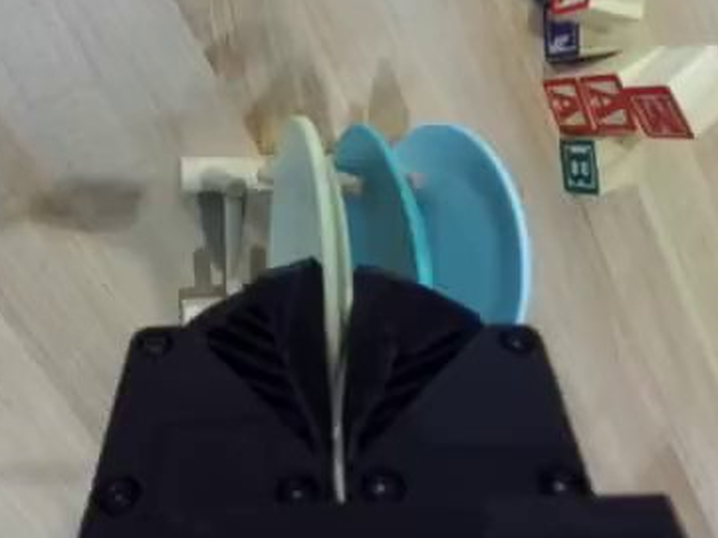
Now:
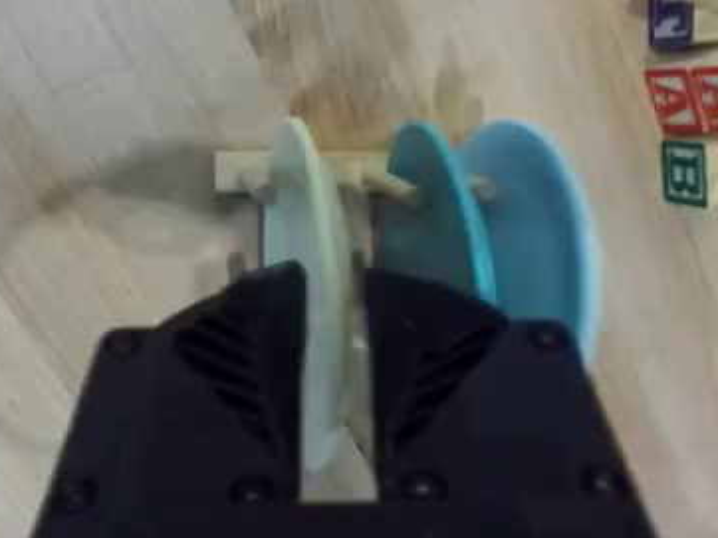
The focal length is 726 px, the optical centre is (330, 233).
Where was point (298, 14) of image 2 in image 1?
[249, 36]
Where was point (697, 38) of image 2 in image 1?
[583, 52]
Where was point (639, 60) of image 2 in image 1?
[538, 72]
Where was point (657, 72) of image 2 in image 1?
[553, 81]
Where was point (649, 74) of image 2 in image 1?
[547, 83]
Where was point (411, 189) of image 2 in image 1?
[353, 180]
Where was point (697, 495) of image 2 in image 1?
[606, 448]
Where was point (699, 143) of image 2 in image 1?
[590, 141]
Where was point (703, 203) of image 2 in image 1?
[595, 192]
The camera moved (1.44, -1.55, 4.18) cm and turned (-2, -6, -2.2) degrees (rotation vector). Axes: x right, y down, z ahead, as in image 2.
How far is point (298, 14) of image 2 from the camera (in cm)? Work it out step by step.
Match in image 1: (249, 36)
Lens distortion: small
Corrected for the turn = (249, 36) rotated by (2, 6, 2.2) degrees = (333, 8)
Parallax in x = 333 - 298 = 35 px
Pixels from centre = 333 - 330 = 3 px
Depth = (focal length × move right - pixels from centre × move ahead) / parallax = (726 × 1.44 - 3 × 4.18) / 35 = (1045.44 - 12.54) / 35 = 1032.9 / 35 = 29.5 cm
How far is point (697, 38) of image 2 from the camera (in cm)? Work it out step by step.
Match in image 1: (583, 52)
Lens distortion: small
Corrected for the turn = (583, 52) rotated by (2, 6, 2.2) degrees = (683, 28)
Parallax in x = 683 - 697 = -14 px
Pixels from centre = 683 - 330 = 353 px
Depth = (focal length × move right - pixels from centre × move ahead) / parallax = (726 × 1.44 - 353 × 4.18) / (-14) = (1045.44 - 1475.54) / (-14) = -430.1 / (-14) = 30.7 cm
